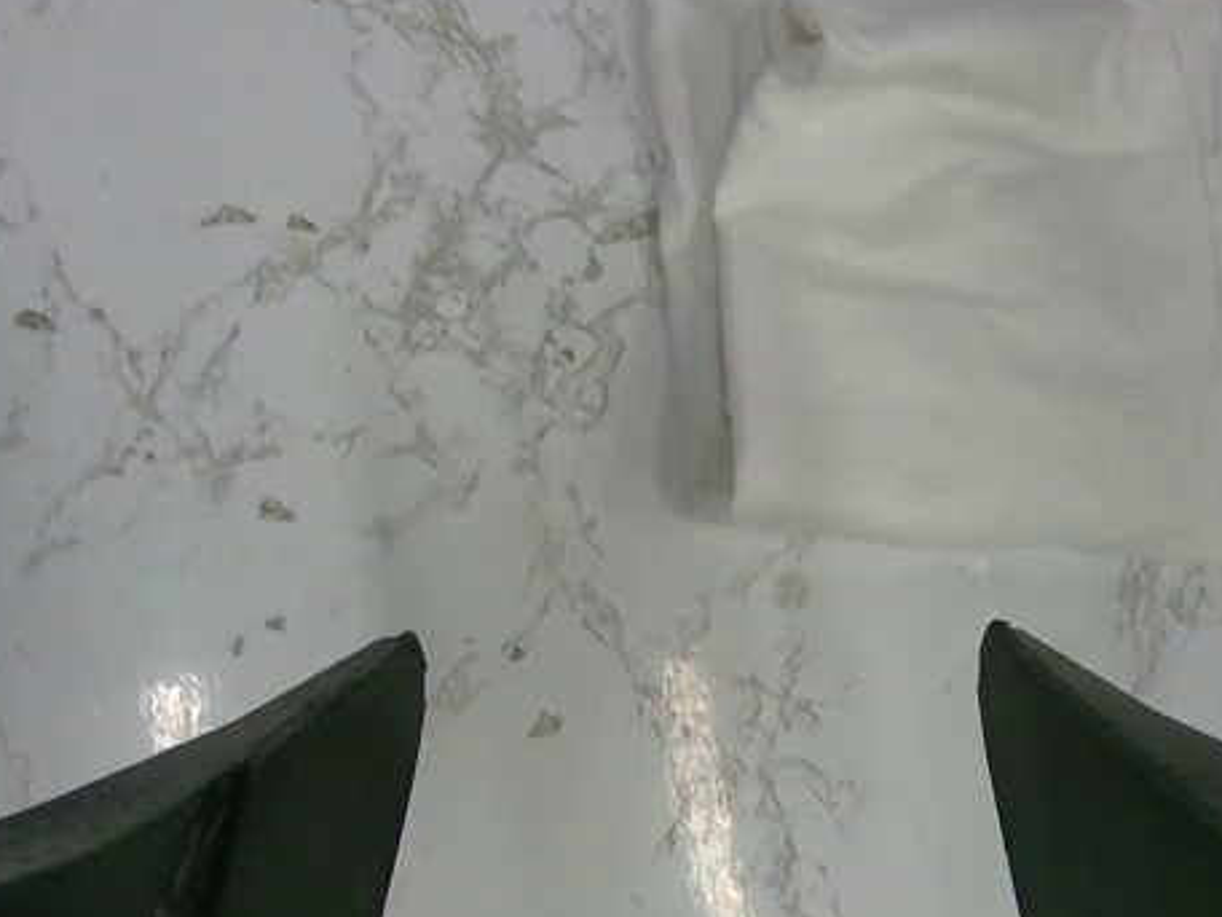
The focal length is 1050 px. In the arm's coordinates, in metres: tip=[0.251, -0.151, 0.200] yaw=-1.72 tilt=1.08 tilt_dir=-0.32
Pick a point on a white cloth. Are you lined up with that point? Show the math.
White cloth: pixel (952, 320)
Going straight down, the gripper lands at: (528, 686)
Gap right in the picture ≈ 0.134 m
Gap up in the picture ≈ 0.120 m
Picture right, in the arm's axes = (cos(yaw), sin(yaw)) = (cos(-1.72), sin(-1.72)) = (-0.149, -0.989)
Picture up, in the arm's axes = (-sin(yaw), cos(yaw)) = (0.989, -0.149)
Move = gap right × picture right + gap up × picture up = 0.134 × (-0.149, -0.989) + 0.120 × (0.989, -0.149) = (0.099, -0.150) m
Target = tip + move = (0.251, -0.151) + (0.099, -0.150) = (0.350, -0.301) m
Length of the move = √(0.099² + (-0.150)²) = 0.180 m
Lined up (within 0.02 m)? 0.180 ≥ 0.02, so no
